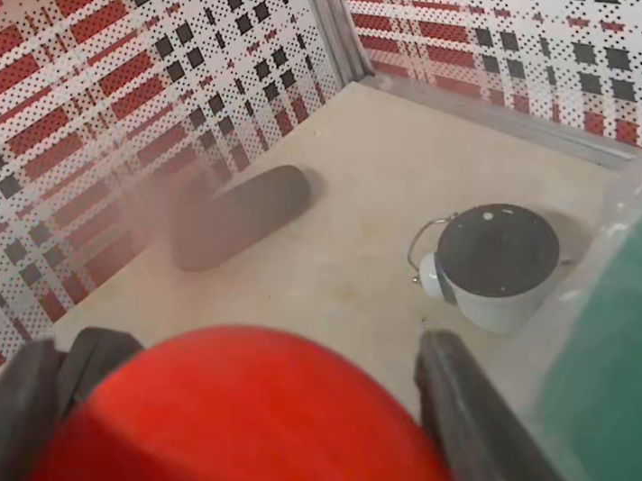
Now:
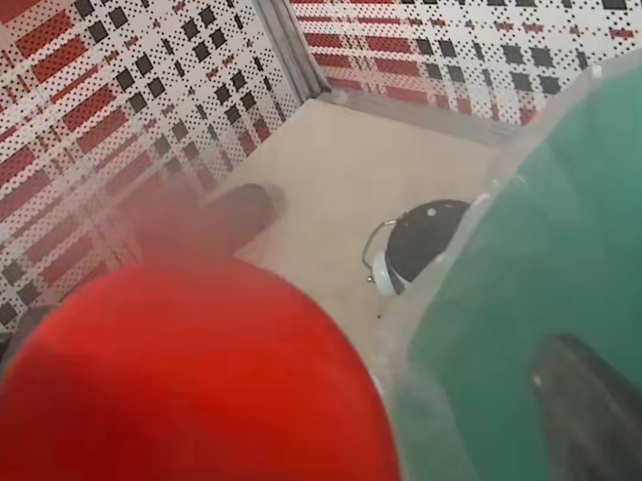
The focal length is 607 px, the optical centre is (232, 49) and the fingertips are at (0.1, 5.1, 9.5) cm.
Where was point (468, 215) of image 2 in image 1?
[598, 247]
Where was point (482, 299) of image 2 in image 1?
[622, 347]
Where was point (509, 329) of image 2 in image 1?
out of view
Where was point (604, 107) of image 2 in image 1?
out of view
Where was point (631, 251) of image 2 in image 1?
out of view
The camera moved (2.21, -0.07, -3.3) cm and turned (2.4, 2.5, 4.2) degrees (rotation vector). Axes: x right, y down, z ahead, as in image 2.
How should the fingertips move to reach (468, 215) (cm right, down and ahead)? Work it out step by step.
In image 1: (598, 247)
Lens distortion: small
With the camera's turn undone = (598, 247) rotated by (-2.4, -2.5, -4.2) degrees = (582, 244)
Disparity in x = 582 - 468 = 114 px
Pixels from centre = 582 - 232 = 350 px
Depth = (focal length · move right - pixels from centre · move ahead) / disparity = (607 · 2.21 - 350 · (-3.3)) / 114 = (1341.47 - (-1155)) / 114 = 2496.47 / 114 = 21.9 cm
Right of the camera ≈ 8.5 cm
Down from the camera ≈ 5.6 cm
Offset = (right, down, depth) - fingertips = (8.5, 5.6, 21.9) - (0.1, 5.1, 9.5) = (8.4, 0.5, 12.4) cm
Between the fingers? no
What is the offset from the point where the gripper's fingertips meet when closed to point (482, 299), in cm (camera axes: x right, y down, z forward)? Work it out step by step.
In image 1: (622, 347)
Lens distortion: small
With the camera's turn undone = (622, 347) rotated by (-2.4, -2.5, -4.2) degrees = (614, 342)
Disparity in x = 614 - 482 = 132 px
Pixels from centre = 614 - 232 = 382 px
Depth = (focal length · move right - pixels from centre · move ahead) / disparity = (607 · 2.21 - 382 · (-3.3)) / 132 = (1341.47 - (-1260.6)) / 132 = 2602.07 / 132 = 19.7 cm
Right of the camera ≈ 8.1 cm
Down from the camera ≈ 7.6 cm
Offset = (right, down, depth) - fingertips = (8.1, 7.6, 19.7) - (0.1, 5.1, 9.5) = (8.0, 2.5, 10.2) cm
Between the fingers? no
